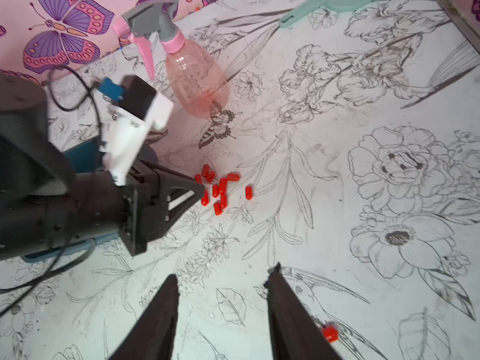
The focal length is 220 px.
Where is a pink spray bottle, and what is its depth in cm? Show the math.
Pixel: (195, 74)
Edge pixels: (140, 4), (208, 117)
Apparent span = √((208 − 140)² + (117 − 4)²) = 132 px
Actual span ≈ 17.6 cm
Depth = focal length × actual span / apparent span = 220 × 17.6 / 132 = 29.3 cm
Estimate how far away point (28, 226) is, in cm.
15.6
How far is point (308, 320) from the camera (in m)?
0.07
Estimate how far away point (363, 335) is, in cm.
22.7
